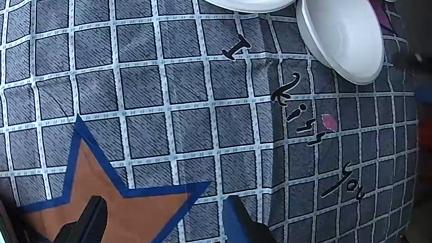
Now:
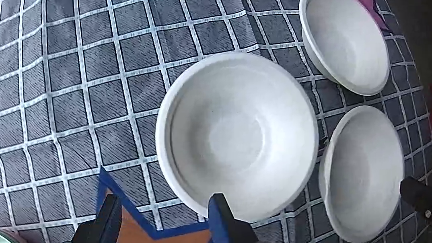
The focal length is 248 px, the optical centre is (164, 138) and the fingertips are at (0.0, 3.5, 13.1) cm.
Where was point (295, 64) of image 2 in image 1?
[294, 40]
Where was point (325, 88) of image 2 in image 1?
[320, 70]
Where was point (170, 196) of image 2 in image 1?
[146, 154]
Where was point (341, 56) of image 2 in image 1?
[334, 38]
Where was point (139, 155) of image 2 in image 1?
[118, 107]
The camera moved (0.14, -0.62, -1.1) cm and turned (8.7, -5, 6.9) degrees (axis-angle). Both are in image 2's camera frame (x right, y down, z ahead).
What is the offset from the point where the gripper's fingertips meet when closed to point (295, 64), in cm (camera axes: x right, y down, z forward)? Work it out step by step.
In image 1: (294, 40)
Lens distortion: too large to triangulate
Depth ≈ 23.1 cm
Right of the camera ≈ 14.1 cm
Down from the camera ≈ -7.9 cm
Offset = (right, down, depth) − fingertips = (14.1, -7.9, 23.1) − (0.0, 3.5, 13.1) = (14.1, -11.4, 10.0) cm
Would closing now pinch that exact spot? no
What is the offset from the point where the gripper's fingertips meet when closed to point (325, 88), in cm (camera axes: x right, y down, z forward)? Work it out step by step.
In image 1: (320, 70)
Lens distortion: too large to triangulate
Depth ≈ 22.9 cm
Right of the camera ≈ 17.9 cm
Down from the camera ≈ -5.5 cm
Offset = (right, down, depth) − fingertips = (17.9, -5.5, 22.9) − (0.0, 3.5, 13.1) = (17.9, -9.0, 9.8) cm
Would closing now pinch that exact spot? no
